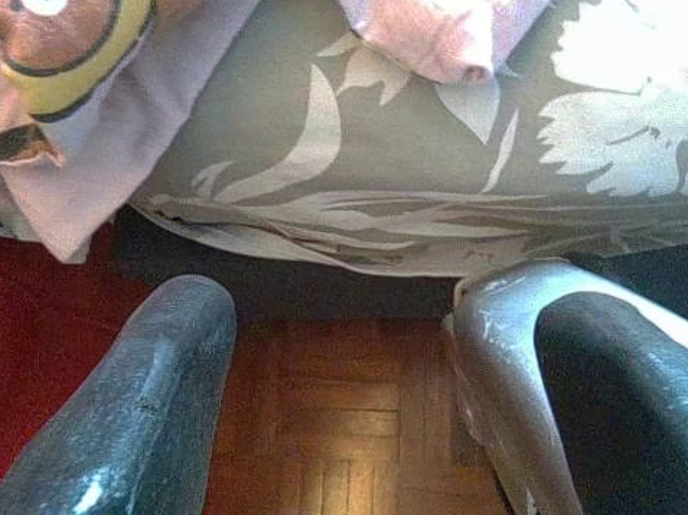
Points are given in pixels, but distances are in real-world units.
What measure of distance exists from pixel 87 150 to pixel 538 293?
193 millimetres

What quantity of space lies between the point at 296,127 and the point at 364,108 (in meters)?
0.032

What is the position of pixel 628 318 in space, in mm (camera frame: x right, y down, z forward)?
(42, 9, 84)

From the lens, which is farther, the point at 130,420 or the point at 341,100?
the point at 341,100

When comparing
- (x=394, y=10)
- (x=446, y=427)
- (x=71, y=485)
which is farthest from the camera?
(x=446, y=427)

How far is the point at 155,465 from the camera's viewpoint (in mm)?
60

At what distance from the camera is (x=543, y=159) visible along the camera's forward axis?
0.242 m

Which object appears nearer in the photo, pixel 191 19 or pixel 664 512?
pixel 664 512

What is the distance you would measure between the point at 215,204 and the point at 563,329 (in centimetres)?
26.0

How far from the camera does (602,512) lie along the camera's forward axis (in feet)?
0.264

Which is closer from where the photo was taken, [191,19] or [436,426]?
[191,19]

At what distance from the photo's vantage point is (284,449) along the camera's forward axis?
624 millimetres

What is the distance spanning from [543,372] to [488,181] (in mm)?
165

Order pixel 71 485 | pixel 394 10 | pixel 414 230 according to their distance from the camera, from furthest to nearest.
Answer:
pixel 414 230 → pixel 394 10 → pixel 71 485

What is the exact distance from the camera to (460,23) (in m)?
0.197

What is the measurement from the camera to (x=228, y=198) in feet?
1.014

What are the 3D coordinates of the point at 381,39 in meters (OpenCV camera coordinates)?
(0.013, -0.078, 0.210)

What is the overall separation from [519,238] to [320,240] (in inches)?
4.79

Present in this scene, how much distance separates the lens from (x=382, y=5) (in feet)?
0.669

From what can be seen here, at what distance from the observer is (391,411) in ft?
2.000

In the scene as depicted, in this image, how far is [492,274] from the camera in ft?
0.848

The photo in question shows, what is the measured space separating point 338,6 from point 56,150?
11.3cm

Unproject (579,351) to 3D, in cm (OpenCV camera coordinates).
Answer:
(3.6, 1.5, 8.8)
